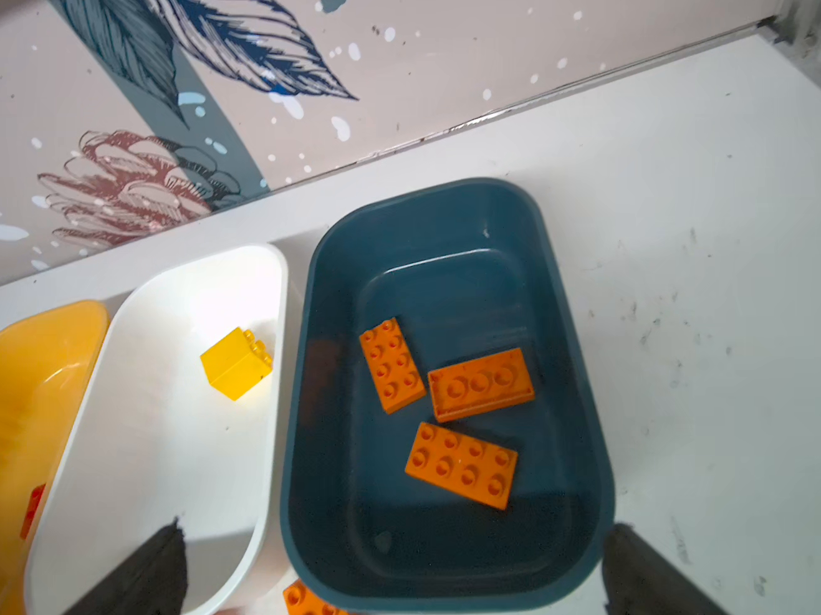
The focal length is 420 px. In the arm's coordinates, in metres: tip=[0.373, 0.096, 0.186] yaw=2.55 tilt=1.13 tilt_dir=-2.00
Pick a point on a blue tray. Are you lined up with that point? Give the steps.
Blue tray: at (446, 598)
Spot straight below the gripper: (475, 592)
Error right in the picture ≈ -0.013 m
Error up in the picture ≈ -0.003 m
Picture right, in the arm's axes = (cos(yaw), sin(yaw)) = (cos(2.55), sin(2.55)) = (-0.830, 0.558)
Picture up, in the arm's axes = (-sin(yaw), cos(yaw)) = (-0.558, -0.830)
Move = error right · picture right + error up · picture up = -0.013 · (-0.830, 0.558) + (-0.003) · (-0.558, -0.830) = (0.012, -0.005) m
Goal = tip + move = (0.373, 0.096) + (0.012, -0.005) = (0.385, 0.091) m
Length of the move = √(0.012² + (-0.005)²) = 0.013 m
Lined up (within 0.02 m)? 0.013 < 0.02, so yes
